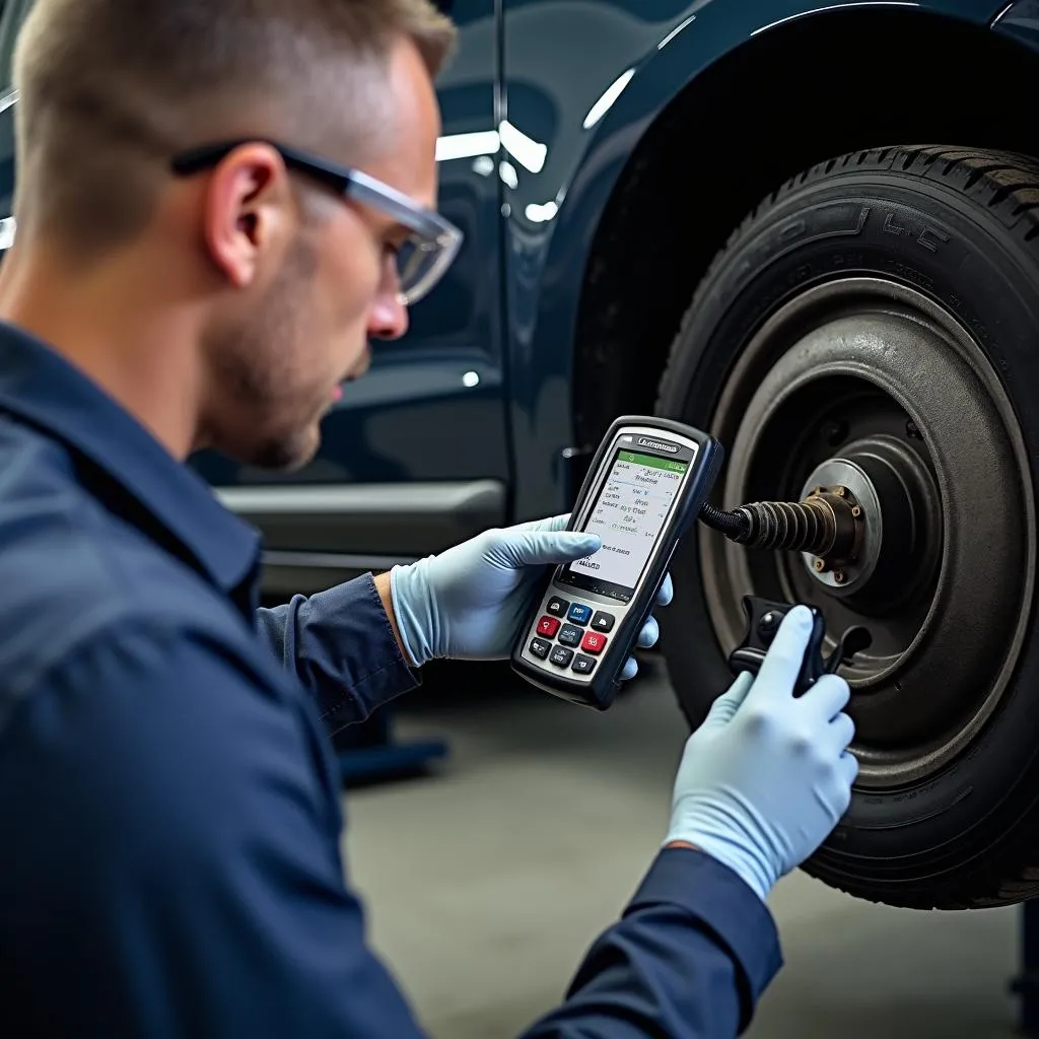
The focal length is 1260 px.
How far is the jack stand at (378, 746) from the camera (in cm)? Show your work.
Endpoints: (337, 757), (445, 741)
True size ≈ 18.7 cm
Size in the image = √((445 − 337)² + (757 − 741)²) = 109 px
Distance = focal length × true size / size in the image = 1260 × 18.7 / 109 = 216.2 cm
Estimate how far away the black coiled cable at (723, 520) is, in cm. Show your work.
Endpoints: (703, 505), (745, 530)
True size ≈ 3.5 cm
Size in the image = √((745 − 703)² + (530 − 505)²) = 49 px
Distance = focal length × true size / size in the image = 1260 × 3.5 / 49 = 90.0 cm
